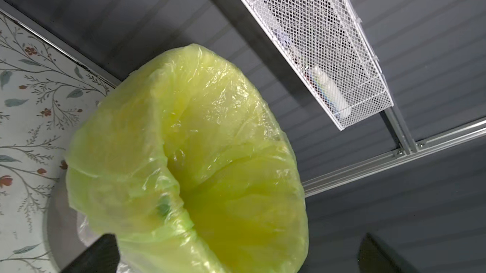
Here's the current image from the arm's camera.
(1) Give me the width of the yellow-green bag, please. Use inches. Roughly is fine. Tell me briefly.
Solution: Just about 10 inches.
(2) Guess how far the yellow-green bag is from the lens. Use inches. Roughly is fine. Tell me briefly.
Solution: The camera is 16 inches from the yellow-green bag.
